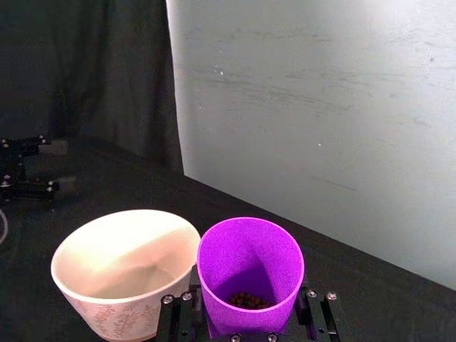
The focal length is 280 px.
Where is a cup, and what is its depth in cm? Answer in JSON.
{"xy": [115, 267], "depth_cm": 31.8}
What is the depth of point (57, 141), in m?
0.393
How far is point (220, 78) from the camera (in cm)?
83.3
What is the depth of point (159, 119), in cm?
88.5
